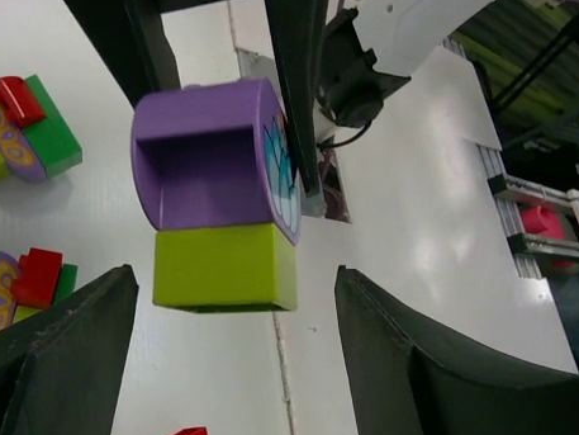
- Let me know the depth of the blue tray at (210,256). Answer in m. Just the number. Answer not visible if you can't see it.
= not visible
- Measured from the camera, is pixel (362,382) farther than pixel (174,334)?
= No.
- Looking at this photo, what's the depth of the lime-green brick at (223,268), in m? Just the number. Answer not visible if you can't see it.
= 0.120
- Between pixel (299,316) and pixel (148,47), what's the distance, in m? Just the number.
= 0.376
